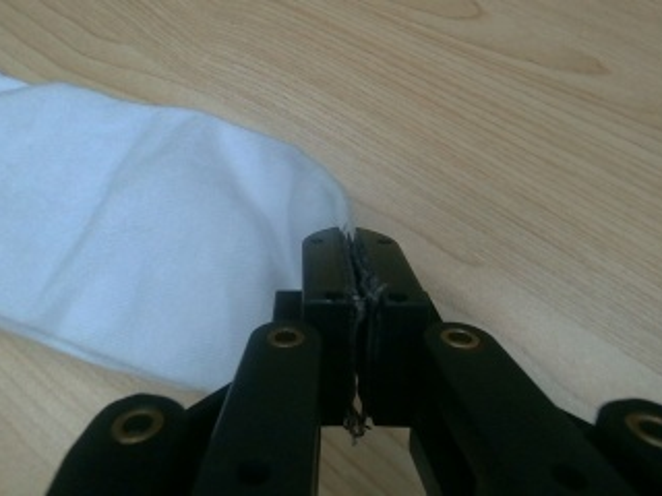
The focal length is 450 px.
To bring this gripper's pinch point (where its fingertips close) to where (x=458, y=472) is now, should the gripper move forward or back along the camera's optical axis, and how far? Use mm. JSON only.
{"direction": "back", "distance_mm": 48}

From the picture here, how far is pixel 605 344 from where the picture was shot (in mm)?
137

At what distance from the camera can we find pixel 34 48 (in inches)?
6.61

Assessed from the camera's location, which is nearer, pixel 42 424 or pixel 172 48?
pixel 42 424

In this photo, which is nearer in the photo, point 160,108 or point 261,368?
point 261,368

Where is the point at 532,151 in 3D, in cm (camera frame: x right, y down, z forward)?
(6.9, -3.3, 16.0)

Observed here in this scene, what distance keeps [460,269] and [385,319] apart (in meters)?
0.074

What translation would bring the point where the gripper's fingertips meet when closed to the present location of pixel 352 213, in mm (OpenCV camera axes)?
(6, -17, 33)

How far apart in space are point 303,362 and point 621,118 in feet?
0.522

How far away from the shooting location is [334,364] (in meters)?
0.080

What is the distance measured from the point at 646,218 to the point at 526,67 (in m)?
0.068

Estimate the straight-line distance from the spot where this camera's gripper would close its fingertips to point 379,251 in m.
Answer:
0.020

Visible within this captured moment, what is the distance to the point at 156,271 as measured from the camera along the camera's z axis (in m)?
0.123

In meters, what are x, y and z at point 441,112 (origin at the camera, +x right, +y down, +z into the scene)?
(0.039, -0.049, 0.164)

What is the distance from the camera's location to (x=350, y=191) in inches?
5.94

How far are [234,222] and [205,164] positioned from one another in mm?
24

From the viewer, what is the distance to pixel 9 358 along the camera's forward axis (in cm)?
12.7

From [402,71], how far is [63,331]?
0.480ft

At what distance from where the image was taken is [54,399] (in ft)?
0.407

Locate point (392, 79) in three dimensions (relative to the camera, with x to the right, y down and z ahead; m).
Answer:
(0.022, -0.063, 0.168)

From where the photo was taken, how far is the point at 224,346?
0.375 feet

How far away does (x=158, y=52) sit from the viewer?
16.9 centimetres

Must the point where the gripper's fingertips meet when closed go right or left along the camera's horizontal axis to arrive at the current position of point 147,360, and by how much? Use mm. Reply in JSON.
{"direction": "left", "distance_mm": 48}

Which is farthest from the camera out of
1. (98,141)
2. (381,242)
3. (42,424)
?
(98,141)

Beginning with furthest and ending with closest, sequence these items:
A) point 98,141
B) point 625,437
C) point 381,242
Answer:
point 98,141 > point 381,242 > point 625,437

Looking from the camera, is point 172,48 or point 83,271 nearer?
point 83,271

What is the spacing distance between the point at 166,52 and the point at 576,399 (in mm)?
182
